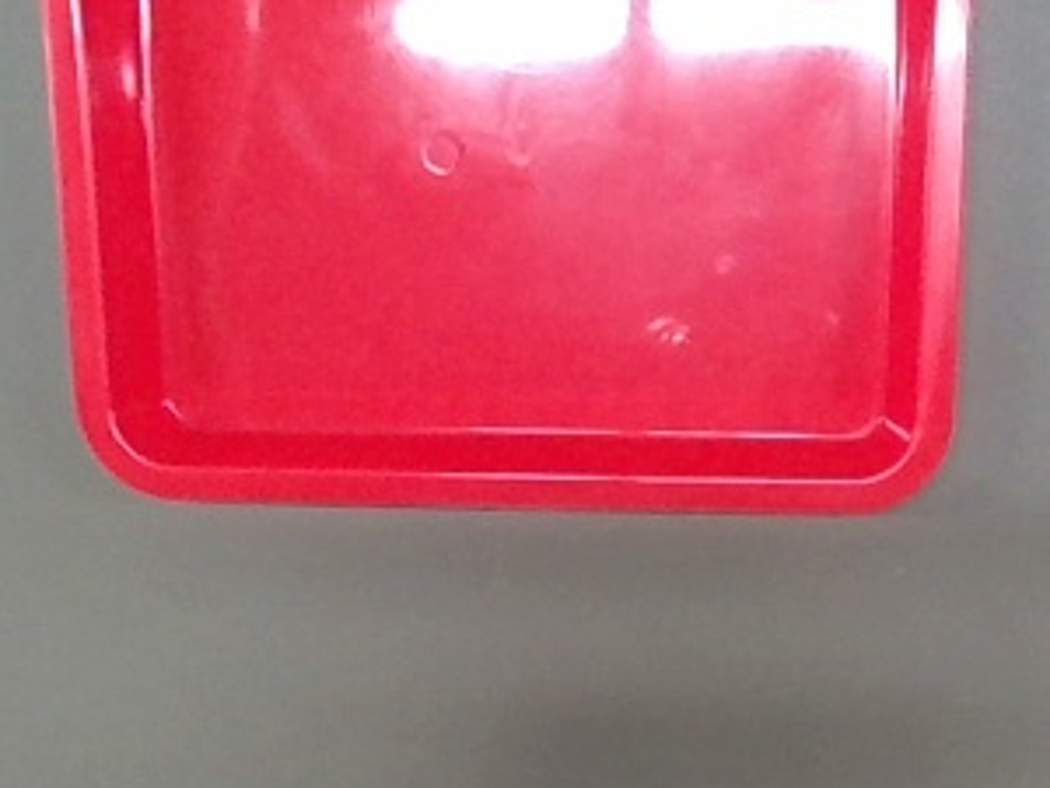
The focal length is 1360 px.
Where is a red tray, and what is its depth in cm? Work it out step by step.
Pixel: (505, 103)
Opposite edges: (56, 125), (959, 139)
Span in pixels = √((959 − 56)² + (139 − 125)²) = 903 px
Physical span ≈ 32.6 cm
Depth = focal length × physical span / span in pixels = 1360 × 32.6 / 903 = 49.1 cm
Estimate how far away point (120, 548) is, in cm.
55.0
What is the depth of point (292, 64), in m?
0.51
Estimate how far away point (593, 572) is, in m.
0.55
